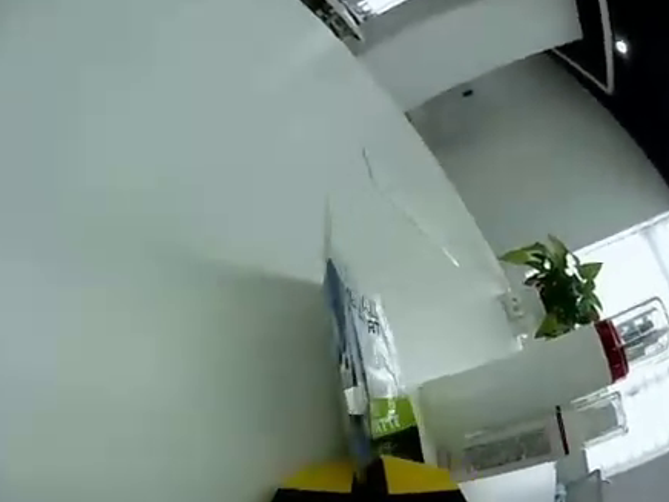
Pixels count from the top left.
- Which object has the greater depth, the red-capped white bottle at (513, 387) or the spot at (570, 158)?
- The spot at (570, 158)
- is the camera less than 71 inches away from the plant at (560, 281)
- Yes
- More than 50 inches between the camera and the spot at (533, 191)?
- Yes
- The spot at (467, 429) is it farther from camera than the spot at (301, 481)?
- Yes
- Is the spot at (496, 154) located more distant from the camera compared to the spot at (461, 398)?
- Yes
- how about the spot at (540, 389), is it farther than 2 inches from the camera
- Yes
